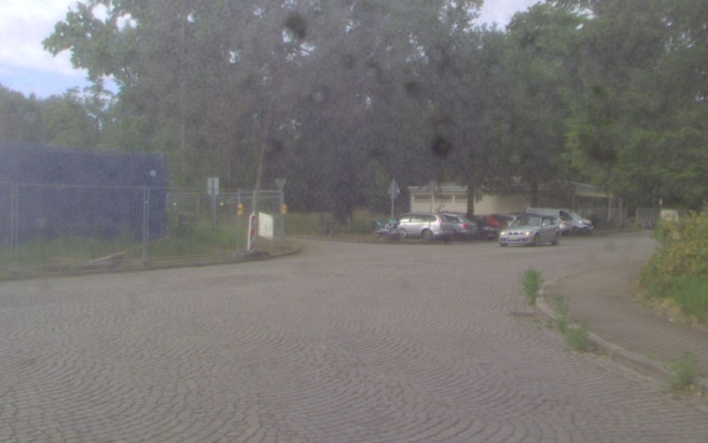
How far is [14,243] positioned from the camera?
790 inches

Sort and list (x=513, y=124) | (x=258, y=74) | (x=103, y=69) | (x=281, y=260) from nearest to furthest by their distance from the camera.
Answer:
(x=281, y=260) < (x=258, y=74) < (x=513, y=124) < (x=103, y=69)

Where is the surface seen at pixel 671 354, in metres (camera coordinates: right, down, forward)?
(3.58, 1.43, 8.30)

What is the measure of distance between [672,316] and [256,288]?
24.2 feet

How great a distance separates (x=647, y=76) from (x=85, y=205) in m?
15.5

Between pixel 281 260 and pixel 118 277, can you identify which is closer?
pixel 118 277

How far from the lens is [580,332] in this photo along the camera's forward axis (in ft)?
30.0

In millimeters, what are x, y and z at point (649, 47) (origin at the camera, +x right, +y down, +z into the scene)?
(7277, -4126, 18105)

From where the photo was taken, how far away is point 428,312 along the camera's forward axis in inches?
466

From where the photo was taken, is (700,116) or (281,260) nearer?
(700,116)

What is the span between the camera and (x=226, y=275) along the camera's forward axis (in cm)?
1690

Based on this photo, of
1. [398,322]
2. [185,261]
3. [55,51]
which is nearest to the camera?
[398,322]

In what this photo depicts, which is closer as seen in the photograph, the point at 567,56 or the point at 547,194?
the point at 567,56

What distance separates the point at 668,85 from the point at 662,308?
6.42 meters

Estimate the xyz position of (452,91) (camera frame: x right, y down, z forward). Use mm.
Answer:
(7321, -9179, 54544)

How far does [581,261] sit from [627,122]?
875 cm

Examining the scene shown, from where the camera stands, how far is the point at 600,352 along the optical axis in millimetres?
8925

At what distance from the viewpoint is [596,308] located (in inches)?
475

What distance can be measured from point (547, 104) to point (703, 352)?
5289 centimetres

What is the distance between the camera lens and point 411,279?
17438 millimetres

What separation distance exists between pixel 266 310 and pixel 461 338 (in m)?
3.34

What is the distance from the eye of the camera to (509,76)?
54.1 meters

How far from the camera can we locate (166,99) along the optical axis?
1784 inches
